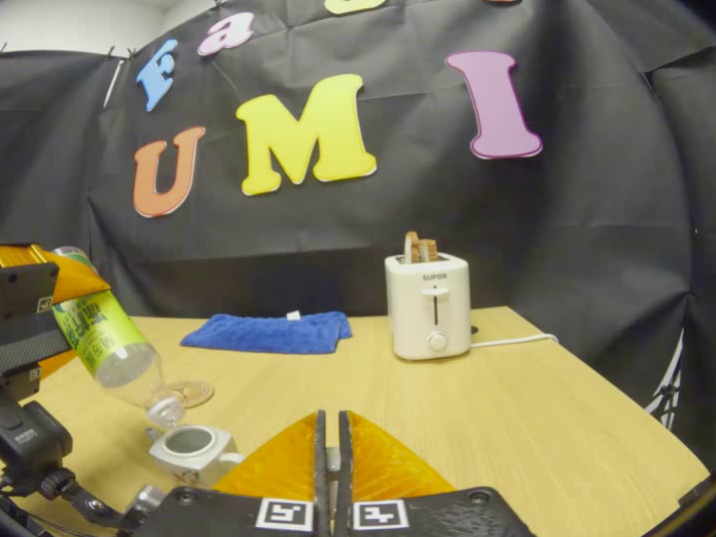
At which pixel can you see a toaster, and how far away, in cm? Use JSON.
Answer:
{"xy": [430, 306], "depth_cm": 47.9}

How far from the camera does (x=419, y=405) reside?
0.357 meters

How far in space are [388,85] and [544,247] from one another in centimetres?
56.3

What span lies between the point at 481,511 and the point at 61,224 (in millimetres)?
1586

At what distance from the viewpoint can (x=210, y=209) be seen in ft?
2.870

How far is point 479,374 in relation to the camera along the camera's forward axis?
16.55 inches

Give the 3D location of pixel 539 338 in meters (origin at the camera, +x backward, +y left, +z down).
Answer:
(-0.513, -0.327, 0.131)

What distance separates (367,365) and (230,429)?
25.1 centimetres

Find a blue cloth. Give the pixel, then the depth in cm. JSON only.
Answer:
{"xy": [269, 331], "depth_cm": 68.5}

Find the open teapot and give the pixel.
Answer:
(190, 450)

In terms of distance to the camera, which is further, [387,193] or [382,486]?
[387,193]

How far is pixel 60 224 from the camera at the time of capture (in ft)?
3.106

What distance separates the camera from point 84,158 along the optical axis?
104.9cm

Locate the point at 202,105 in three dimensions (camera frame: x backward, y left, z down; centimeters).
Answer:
(-89.6, 50.0, -64.1)

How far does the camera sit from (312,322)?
0.743 metres

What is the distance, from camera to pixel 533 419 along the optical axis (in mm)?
281

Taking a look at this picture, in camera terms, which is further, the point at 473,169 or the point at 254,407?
the point at 473,169

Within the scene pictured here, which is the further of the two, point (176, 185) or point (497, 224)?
point (176, 185)

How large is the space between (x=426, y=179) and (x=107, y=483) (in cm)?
79.0

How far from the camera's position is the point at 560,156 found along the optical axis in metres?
0.595
